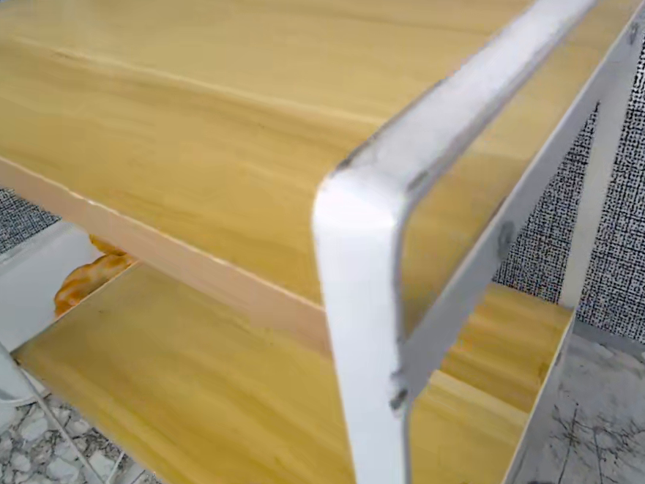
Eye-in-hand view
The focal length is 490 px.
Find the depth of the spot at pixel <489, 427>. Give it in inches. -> About 9.5 in from the camera.
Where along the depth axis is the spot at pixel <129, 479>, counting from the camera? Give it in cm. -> About 44.7 cm from the camera.
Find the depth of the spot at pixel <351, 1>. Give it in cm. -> I'd estimate 22.1 cm.
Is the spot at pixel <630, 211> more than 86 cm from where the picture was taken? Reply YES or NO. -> NO
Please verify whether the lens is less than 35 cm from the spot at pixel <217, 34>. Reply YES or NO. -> YES
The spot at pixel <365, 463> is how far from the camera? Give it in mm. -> 85 mm or so.
